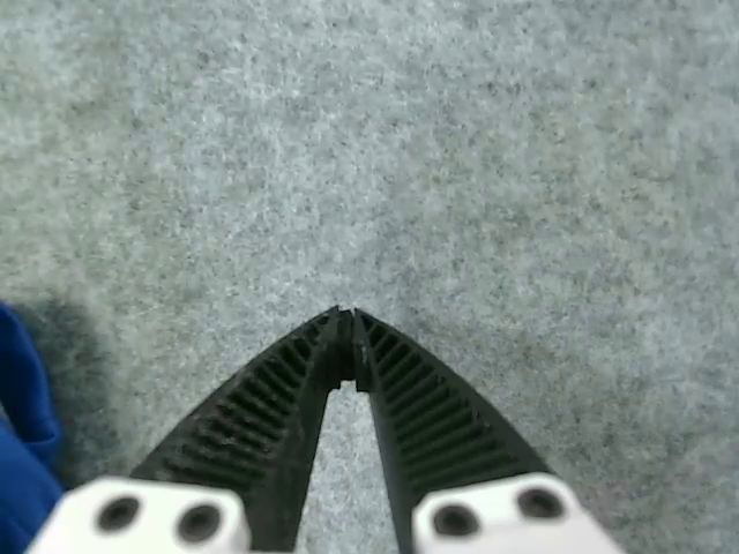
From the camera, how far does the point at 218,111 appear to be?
0.139m

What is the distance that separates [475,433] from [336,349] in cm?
4.1

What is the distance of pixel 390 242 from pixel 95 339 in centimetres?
8.6

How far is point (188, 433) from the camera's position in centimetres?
9.2

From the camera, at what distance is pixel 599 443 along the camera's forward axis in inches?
5.56

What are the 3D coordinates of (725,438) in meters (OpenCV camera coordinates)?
(0.097, 0.045, 0.140)

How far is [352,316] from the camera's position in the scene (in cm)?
13.3

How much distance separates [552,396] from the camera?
0.462 feet

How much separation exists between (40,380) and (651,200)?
6.71 inches

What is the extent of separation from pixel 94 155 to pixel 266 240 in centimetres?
5.1

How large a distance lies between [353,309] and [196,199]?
0.169 feet

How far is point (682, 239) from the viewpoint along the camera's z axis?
13.6 cm

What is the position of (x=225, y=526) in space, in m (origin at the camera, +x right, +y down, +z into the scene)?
(-0.019, 0.035, 0.072)

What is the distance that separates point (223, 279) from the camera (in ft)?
0.468

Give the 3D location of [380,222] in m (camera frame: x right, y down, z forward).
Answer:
(0.005, -0.013, 0.139)

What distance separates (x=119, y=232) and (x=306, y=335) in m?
0.063

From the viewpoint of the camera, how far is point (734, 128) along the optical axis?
0.436 ft

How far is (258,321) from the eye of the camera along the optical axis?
0.470 feet
